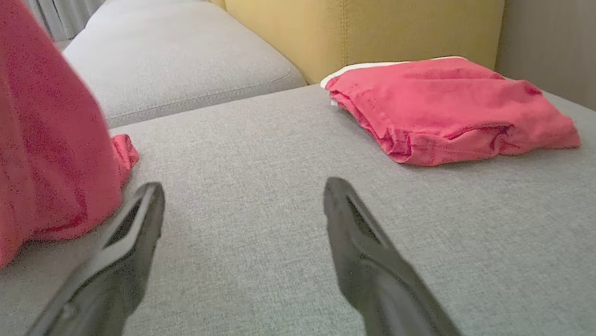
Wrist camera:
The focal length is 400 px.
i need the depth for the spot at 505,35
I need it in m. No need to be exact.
0.71 meters

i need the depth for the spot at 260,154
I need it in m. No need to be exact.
0.34 meters

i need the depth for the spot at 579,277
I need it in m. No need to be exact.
0.23 meters

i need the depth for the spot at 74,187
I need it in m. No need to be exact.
0.24 meters

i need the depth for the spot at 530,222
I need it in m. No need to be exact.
0.26 meters

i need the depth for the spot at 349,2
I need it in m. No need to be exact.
0.61 meters

